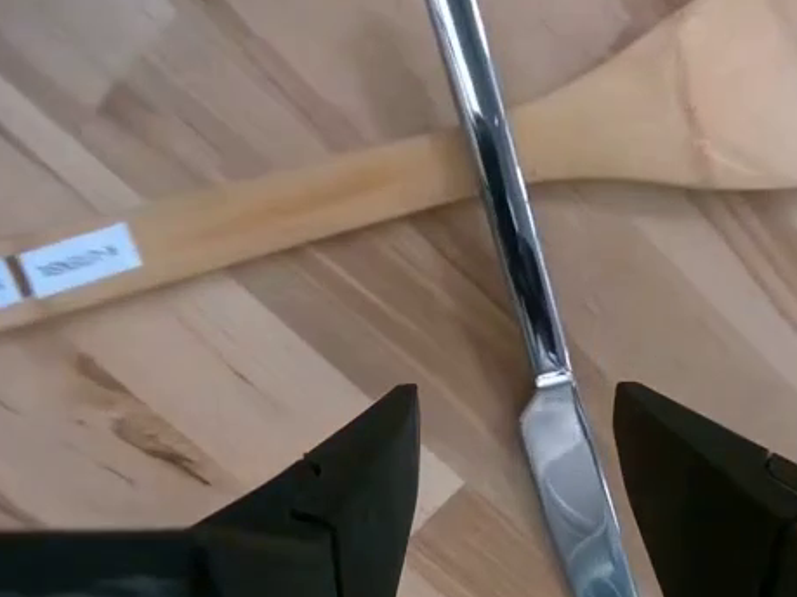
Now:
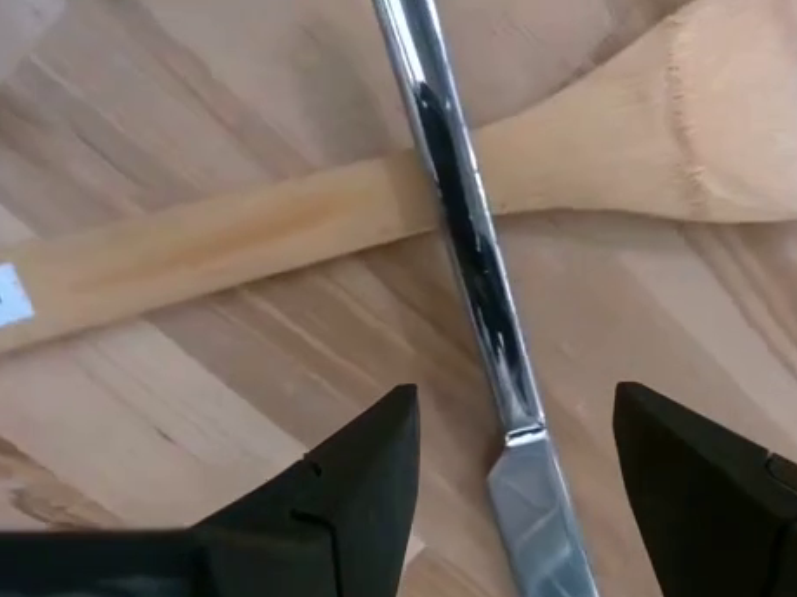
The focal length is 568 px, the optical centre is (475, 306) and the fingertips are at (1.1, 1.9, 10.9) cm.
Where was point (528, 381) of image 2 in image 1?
[557, 333]
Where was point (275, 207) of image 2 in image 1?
[337, 177]
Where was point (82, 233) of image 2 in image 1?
[179, 199]
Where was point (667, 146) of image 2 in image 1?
[677, 123]
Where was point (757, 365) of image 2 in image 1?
[765, 322]
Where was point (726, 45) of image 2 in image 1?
[729, 35]
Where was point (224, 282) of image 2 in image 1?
[294, 240]
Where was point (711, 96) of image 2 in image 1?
[716, 79]
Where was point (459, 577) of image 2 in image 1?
[492, 511]
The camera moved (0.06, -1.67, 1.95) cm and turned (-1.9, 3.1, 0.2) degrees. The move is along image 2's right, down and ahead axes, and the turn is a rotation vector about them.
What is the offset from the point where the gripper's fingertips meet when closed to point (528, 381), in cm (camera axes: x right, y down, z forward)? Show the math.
In image 1: (557, 333)
Lens distortion: small
Corrected for the turn = (557, 333) rotated by (1.9, -3.1, -0.2) degrees = (526, 314)
Shift in y = 314 - 381 = -67 px
Pixels from centre = 314 - 306 = 8 px
Depth = (focal length · move down - pixels from centre · move ahead) / shift = (568 · (-1.67) - 8 · 1.95) / (-67) = (-948.56 - 15.6) / (-67) = -964.16 / (-67) = 14.4 cm
Right of the camera = (x - centre x) · depth / focal length = (528 - 475) · 14.4 / 568 = 1.3 cm
Down from the camera = (y - centre y) · depth / focal length = (381 - 306) · 14.4 / 568 = 1.9 cm
From the fingertips = (right, down, depth) - fingertips = (1.3, 1.9, 14.4) - (1.1, 1.9, 10.9) = (0.2, 0.0, 3.5) cm
Between the fingers? no
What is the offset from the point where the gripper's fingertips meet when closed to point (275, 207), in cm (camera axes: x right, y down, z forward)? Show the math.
In image 1: (337, 177)
Lens distortion: small
Corrected for the turn = (337, 177) rotated by (1.9, -3.1, -0.2) degrees = (302, 155)
Shift in y = 155 - 207 = -52 px
Pixels from centre = 155 - 306 = -151 px
Depth = (focal length · move down - pixels from centre · move ahead) / shift = (568 · (-1.67) - (-151) · 1.95) / (-52) = (-948.56 - (-294.45)) / (-52) = -654.11 / (-52) = 12.6 cm
Right of the camera = (x - centre x) · depth / focal length = (275 - 475) · 12.6 / 568 = -4.4 cm
Down from the camera = (y - centre y) · depth / focal length = (207 - 306) · 12.6 / 568 = -2.2 cm
From the fingertips = (right, down, depth) - fingertips = (-4.4, -2.2, 12.6) - (1.1, 1.9, 10.9) = (-5.5, -4.1, 1.7) cm
Between the fingers? no
